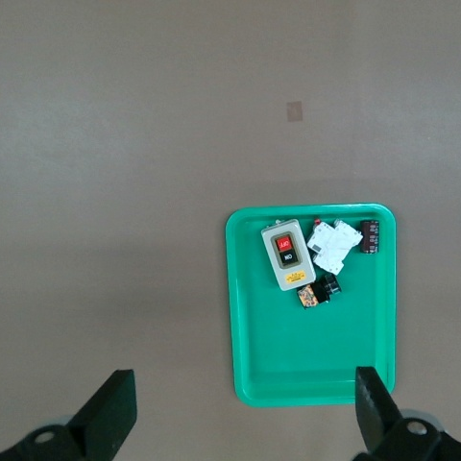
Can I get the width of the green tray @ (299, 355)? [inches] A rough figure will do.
10

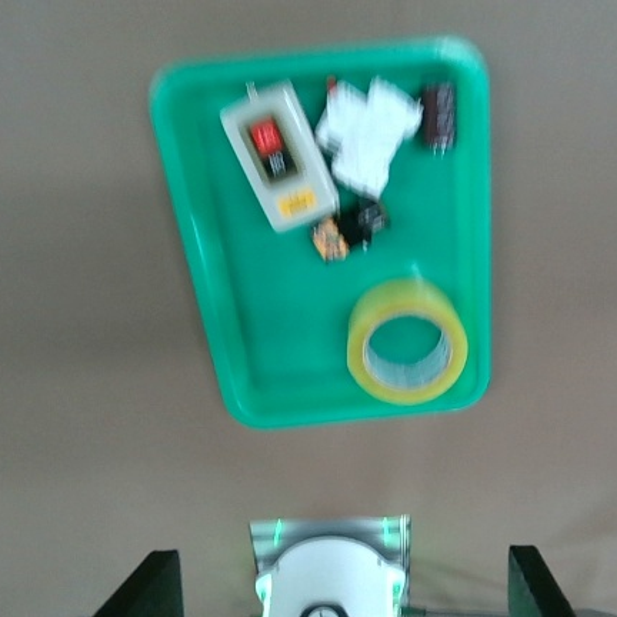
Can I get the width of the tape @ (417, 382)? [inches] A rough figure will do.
4

